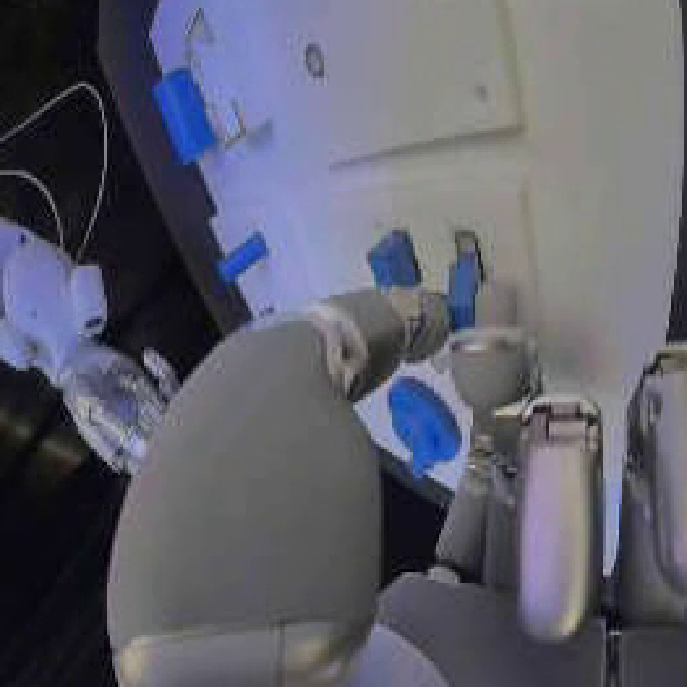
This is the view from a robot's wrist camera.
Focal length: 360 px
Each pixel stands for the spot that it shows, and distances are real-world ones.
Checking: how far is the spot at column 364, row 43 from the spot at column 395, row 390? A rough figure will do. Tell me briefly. approx 7 inches
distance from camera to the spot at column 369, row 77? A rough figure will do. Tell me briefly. Approximately 5 inches.
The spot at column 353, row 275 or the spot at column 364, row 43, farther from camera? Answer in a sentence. The spot at column 353, row 275 is deeper.
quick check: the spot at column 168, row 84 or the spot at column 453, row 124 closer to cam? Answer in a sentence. The spot at column 453, row 124 is nearer the lens.
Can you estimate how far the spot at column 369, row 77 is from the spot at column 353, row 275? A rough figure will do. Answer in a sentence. I'd say 4 inches.
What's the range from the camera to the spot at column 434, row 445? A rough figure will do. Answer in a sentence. That's 9 inches.
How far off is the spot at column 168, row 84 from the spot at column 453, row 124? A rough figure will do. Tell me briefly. About 10 inches.
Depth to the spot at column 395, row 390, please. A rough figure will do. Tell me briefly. 9 inches, roughly.
